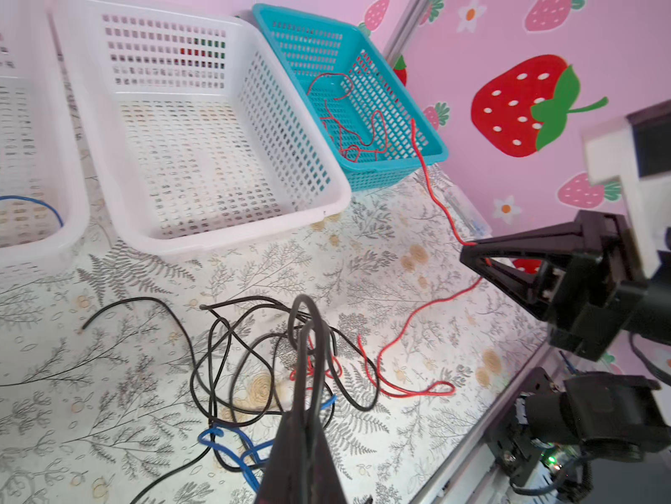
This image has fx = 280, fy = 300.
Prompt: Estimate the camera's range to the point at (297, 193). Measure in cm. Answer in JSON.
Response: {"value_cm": 42.2}

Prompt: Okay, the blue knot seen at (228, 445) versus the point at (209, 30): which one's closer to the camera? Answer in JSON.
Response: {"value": "blue knot seen at (228, 445)"}

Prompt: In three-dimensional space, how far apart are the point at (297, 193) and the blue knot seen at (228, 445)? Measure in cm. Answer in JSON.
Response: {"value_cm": 31.0}

